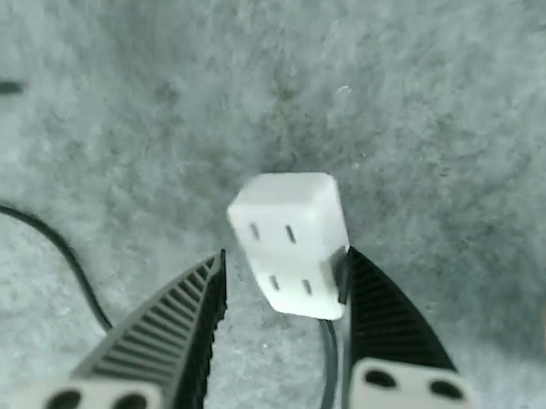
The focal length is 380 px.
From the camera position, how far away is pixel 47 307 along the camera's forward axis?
0.561 ft

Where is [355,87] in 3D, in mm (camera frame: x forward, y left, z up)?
(117, -26, 35)

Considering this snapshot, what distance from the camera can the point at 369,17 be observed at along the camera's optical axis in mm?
109

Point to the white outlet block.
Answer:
(287,244)

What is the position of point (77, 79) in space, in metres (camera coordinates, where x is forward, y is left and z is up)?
(0.130, 0.065, 0.041)

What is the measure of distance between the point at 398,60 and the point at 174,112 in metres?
0.072

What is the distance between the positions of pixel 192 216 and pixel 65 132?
0.176 ft

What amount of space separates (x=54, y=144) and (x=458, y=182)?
14.0 cm

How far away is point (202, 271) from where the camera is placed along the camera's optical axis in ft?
0.373

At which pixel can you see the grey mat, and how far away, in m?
(426, 101), 0.115 m

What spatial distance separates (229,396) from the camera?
0.175m

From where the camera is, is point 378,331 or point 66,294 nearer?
point 378,331

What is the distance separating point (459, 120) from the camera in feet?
0.380

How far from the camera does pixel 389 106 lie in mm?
117

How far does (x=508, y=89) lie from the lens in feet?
0.364

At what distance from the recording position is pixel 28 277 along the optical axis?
0.545ft

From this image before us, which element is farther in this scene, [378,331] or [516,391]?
[516,391]

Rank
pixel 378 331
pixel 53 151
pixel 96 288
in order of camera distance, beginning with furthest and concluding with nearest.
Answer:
pixel 96 288, pixel 53 151, pixel 378 331

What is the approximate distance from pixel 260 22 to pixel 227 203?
60 mm
